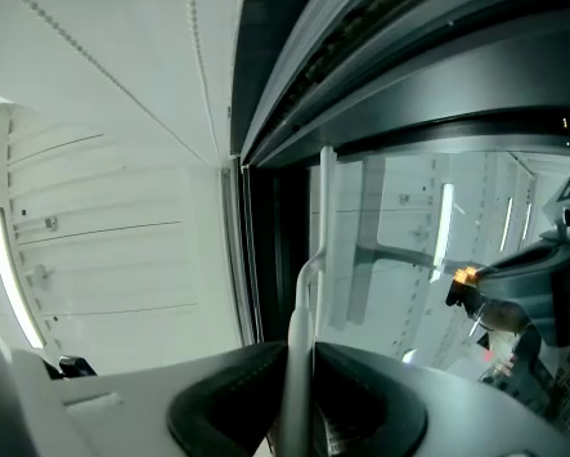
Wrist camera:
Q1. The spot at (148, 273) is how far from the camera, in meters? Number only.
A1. 1.404

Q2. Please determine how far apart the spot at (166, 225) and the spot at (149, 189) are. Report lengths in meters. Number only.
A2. 0.296

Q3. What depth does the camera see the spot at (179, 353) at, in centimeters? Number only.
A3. 158.9

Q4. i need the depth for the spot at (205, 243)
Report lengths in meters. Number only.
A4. 1.220

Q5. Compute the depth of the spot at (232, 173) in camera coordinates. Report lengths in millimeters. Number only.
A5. 484

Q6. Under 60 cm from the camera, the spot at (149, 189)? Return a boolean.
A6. false

